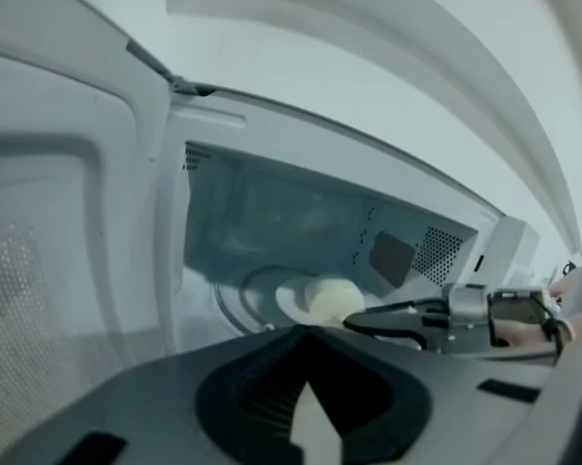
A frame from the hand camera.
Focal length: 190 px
Prompt: I want to know how far the spot at pixel 250,241 is from the spot at pixel 286,110. In millimeters, please.
Response: 300 millimetres.

Prompt: How do the spot at pixel 250,255 and the spot at pixel 236,311 compare, which is closer to the camera?
Response: The spot at pixel 236,311.

Prompt: If you measured from the camera, how much farther would the spot at pixel 250,241 be than the spot at pixel 189,142? In millimeters, please.
Response: 276 millimetres.

Prompt: How far does the spot at pixel 294,164 lie from the point of view of this shot? In millimeters, please.
Response: 111 millimetres.

Prompt: For the log: distance between the spot at pixel 294,164 and the spot at pixel 250,255? In millimeters, please.
Response: 278 millimetres.

Prompt: Give an estimate of the distance between the spot at pixel 418,291 and the spot at pixel 236,311. In millimeters, please.
Response: 240 millimetres.

